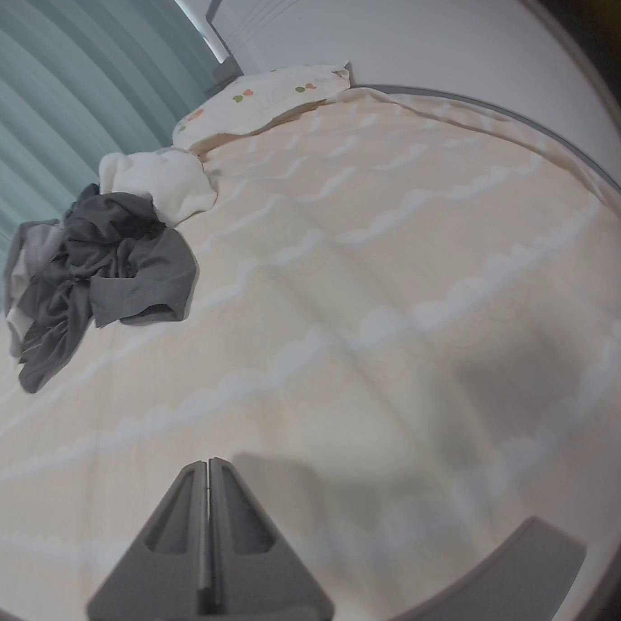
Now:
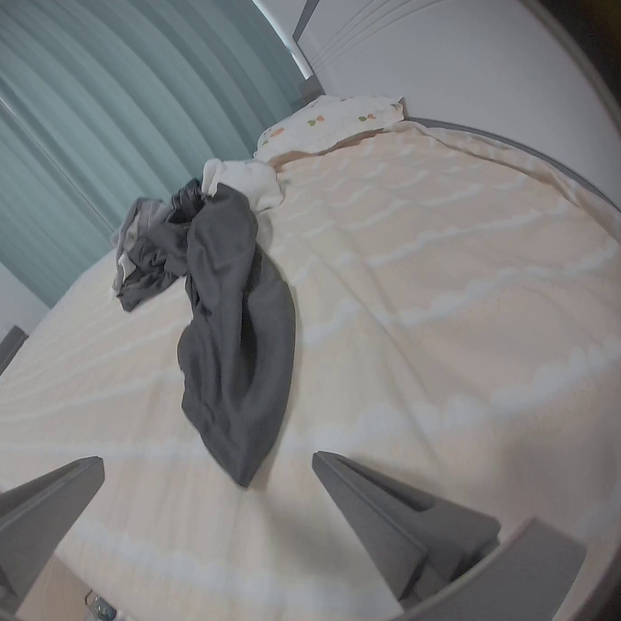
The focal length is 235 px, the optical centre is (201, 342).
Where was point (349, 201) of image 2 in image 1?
[326, 192]
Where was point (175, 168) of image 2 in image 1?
[86, 177]
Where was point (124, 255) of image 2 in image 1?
[14, 309]
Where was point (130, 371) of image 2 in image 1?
[43, 519]
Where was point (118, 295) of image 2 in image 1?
[20, 361]
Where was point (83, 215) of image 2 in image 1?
out of view
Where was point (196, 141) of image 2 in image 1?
[106, 143]
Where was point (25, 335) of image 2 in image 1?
out of view
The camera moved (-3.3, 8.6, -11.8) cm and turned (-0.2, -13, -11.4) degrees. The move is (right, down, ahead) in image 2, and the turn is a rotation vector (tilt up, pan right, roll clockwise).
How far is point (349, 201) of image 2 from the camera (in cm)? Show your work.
Same point in image 1: (326, 192)
Lens distortion: too large to triangulate
Estimated depth ≈ 25.4 cm
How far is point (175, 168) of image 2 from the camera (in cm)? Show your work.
Same point in image 1: (86, 177)
Lens distortion: too large to triangulate
Estimated depth ≈ 136.2 cm
